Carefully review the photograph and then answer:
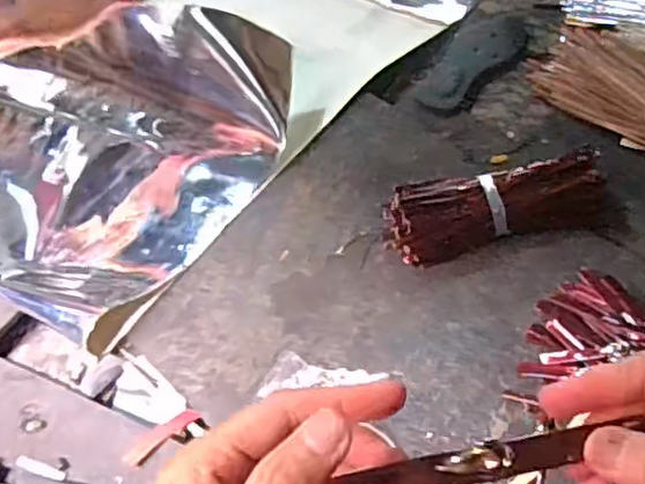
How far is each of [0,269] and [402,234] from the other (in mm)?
479

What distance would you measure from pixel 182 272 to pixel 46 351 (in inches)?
6.77

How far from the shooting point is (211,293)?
2.736 ft

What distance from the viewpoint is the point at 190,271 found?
2.818 ft

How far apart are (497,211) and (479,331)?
137 mm

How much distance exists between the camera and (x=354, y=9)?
113.3 cm

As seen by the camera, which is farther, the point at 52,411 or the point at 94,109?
the point at 94,109

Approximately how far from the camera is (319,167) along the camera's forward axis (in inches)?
35.47

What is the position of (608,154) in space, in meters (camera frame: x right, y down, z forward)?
(0.371, -0.113, 0.864)

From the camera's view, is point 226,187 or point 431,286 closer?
point 431,286

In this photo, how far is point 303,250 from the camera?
0.83m

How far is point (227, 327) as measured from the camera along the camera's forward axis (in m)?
0.80

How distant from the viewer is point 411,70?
101.5cm

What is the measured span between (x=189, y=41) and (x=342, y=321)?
0.40 meters

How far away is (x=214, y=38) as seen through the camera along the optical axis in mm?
890

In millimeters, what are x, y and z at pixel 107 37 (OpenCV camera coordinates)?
(-308, -300, 1073)

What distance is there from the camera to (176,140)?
1.06 meters

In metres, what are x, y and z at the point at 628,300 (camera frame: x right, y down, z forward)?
(0.314, 0.061, 0.688)

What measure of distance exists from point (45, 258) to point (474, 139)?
55.6 cm

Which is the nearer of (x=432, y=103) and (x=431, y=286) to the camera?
(x=431, y=286)

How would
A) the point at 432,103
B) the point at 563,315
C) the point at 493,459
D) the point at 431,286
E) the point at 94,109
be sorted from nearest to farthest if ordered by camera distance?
the point at 493,459, the point at 563,315, the point at 431,286, the point at 432,103, the point at 94,109

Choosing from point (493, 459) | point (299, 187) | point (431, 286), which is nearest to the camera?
point (493, 459)

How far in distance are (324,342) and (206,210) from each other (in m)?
0.24
